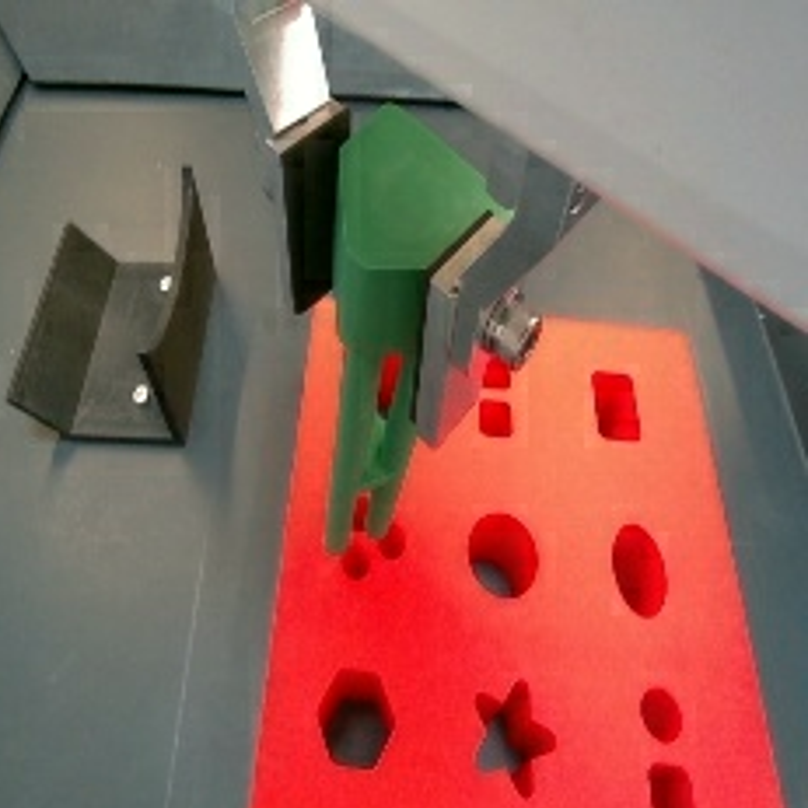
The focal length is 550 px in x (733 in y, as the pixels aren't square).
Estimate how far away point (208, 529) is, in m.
0.34
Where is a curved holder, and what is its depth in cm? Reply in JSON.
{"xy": [113, 351], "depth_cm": 38.8}
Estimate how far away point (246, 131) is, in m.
0.49
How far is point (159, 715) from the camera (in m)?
0.30
